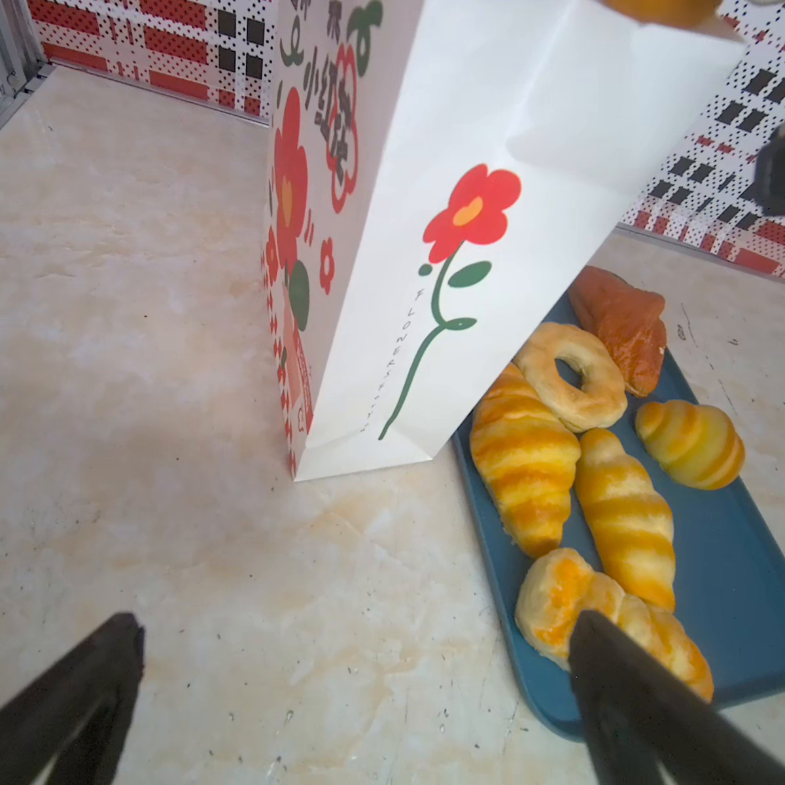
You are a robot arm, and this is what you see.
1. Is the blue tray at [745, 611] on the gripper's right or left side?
right
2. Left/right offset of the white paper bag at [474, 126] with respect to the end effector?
right 38 mm
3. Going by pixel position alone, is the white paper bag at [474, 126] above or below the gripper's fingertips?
above
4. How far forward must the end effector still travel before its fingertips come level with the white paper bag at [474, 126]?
90 mm
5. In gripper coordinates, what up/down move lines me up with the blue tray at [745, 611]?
down 212 mm
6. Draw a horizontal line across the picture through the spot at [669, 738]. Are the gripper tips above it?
yes
